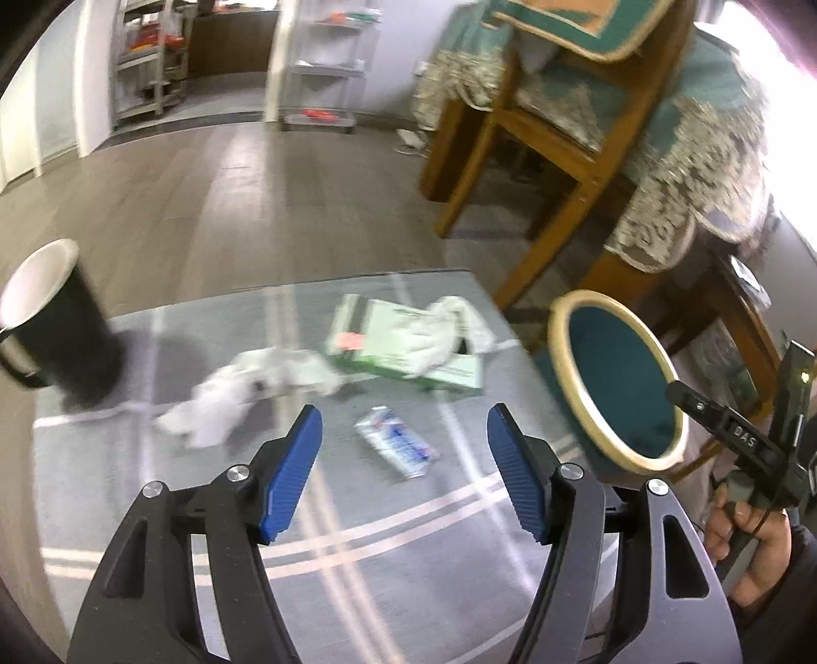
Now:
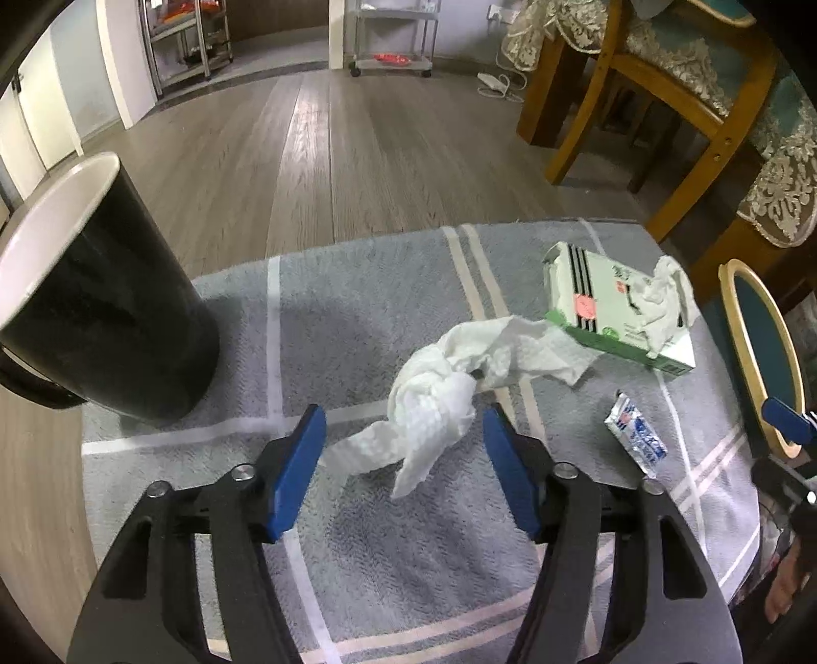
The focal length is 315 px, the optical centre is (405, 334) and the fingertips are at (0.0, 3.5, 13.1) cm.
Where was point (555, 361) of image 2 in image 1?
[311, 378]
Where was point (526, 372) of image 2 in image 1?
[298, 386]
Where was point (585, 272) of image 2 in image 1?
[360, 315]
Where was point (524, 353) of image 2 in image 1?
[292, 373]
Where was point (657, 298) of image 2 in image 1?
[427, 331]
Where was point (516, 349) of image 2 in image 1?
[285, 370]
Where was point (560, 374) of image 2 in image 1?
[316, 388]
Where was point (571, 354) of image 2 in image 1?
[322, 374]
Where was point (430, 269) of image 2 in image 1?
[251, 316]
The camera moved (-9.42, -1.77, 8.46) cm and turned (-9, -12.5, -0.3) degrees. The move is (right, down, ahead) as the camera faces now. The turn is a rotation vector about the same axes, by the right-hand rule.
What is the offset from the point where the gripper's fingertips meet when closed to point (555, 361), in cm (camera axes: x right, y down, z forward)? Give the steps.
Same point in image 1: (311, 378)
Lens distortion: too large to triangulate
Depth ≈ 14.8 cm
Right of the camera ≈ 7.7 cm
Down from the camera ≈ 1.4 cm
Offset = (right, down, depth) − fingertips = (7.7, 1.4, 14.8) − (0.0, 3.5, 13.1) = (7.7, -2.1, 1.7) cm
Between the fingers? no
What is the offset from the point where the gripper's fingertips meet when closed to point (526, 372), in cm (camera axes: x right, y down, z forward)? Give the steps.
Same point in image 1: (298, 386)
Lens distortion: too large to triangulate
Depth ≈ 15.6 cm
Right of the camera ≈ 6.4 cm
Down from the camera ≈ 2.0 cm
Offset = (right, down, depth) − fingertips = (6.4, 2.0, 15.6) − (0.0, 3.5, 13.1) = (6.4, -1.5, 2.5) cm
Between the fingers? no
